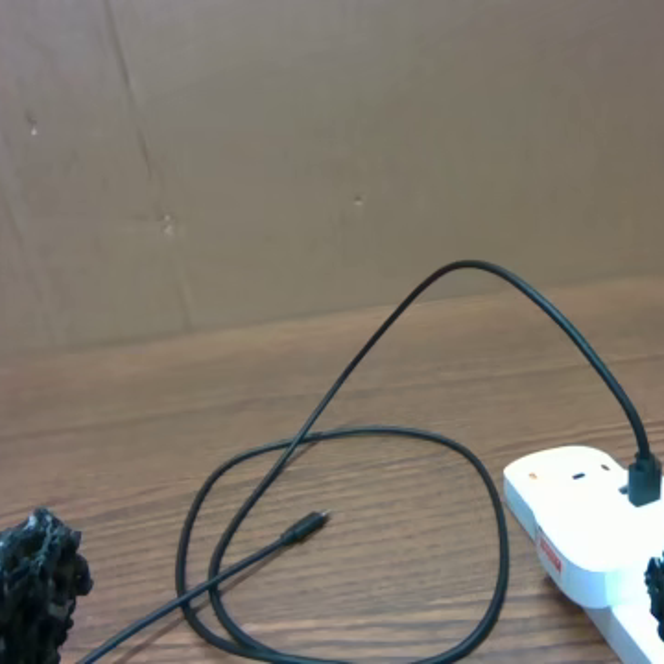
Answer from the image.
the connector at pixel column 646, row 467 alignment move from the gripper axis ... right: 5 inches / down: 4 inches
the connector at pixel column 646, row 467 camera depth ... 10 inches
